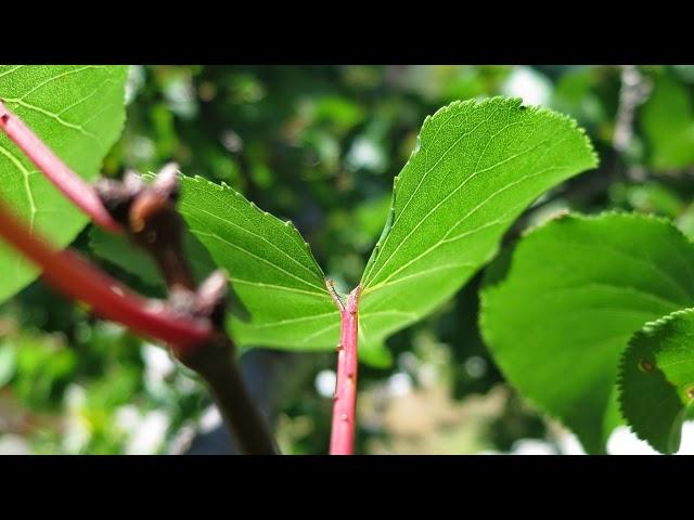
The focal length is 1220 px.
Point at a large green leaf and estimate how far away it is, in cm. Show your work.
Location: (415, 234)
Edges: (240, 299), (585, 140)
Size in pixels = √((585 - 240)² + (299 - 140)²) = 380 px
Physical size ≈ 6.5 cm
Distance from the camera = focal length · physical size / size in pixels = 1220 · 6.5 / 380 = 20.9 cm
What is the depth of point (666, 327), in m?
0.206
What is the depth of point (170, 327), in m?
0.134
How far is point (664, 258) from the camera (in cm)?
23.4
